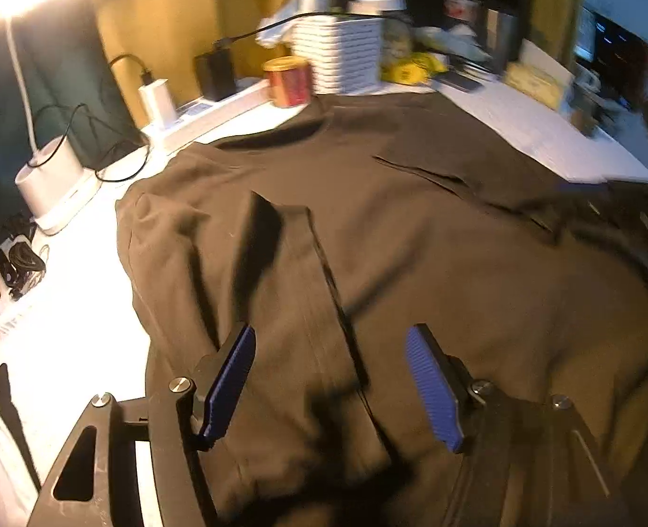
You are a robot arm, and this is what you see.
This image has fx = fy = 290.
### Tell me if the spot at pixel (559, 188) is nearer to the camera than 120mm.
No

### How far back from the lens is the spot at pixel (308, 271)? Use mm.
183

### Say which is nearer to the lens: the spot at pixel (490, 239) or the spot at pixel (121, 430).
spot at pixel (121, 430)

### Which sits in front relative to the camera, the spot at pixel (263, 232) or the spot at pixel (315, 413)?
spot at pixel (315, 413)

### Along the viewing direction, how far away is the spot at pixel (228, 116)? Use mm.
316

